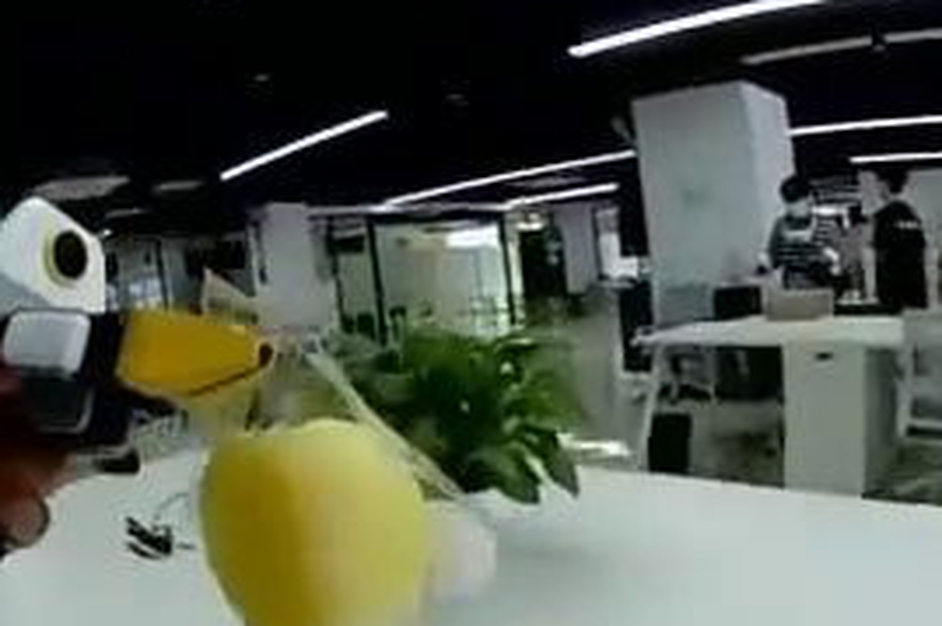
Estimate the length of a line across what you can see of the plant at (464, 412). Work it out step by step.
True size ≈ 17.3 cm
Endpoints: (459, 486), (470, 336)
Size in pixels = √((470 - 459)² + (486 - 336)²) = 150 px
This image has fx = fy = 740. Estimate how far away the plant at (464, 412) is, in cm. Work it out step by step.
Depth = focal length × true size / size in pixels = 740 × 17.3 / 150 = 85.3 cm
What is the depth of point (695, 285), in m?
5.374
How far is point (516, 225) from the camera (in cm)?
580.0
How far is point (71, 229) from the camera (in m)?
0.308
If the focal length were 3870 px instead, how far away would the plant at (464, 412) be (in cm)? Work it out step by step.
Depth = focal length × true size / size in pixels = 3870 × 17.3 / 150 = 446.3 cm
